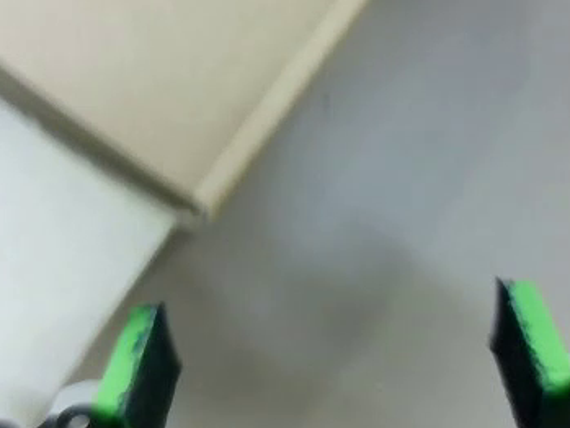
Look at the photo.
The range from the camera to pixel x=386, y=263 is 23.9 centimeters.
The distance from the camera to pixel x=490, y=288 is 23.7 centimeters.
In camera coordinates, pixel x=373, y=337 has a depth of 23.8 centimeters.
Subtracting the depth of pixel x=520, y=317 from that of pixel x=283, y=173 gives 12.4 centimeters.
From pixel x=283, y=173 to pixel x=420, y=231 it is 6.1 centimeters.
Pixel x=459, y=415 appears at a camera distance of 23.5 centimeters.
The 3D distance between pixel x=520, y=317 and pixel x=459, y=415 comes to 13.5 centimeters.
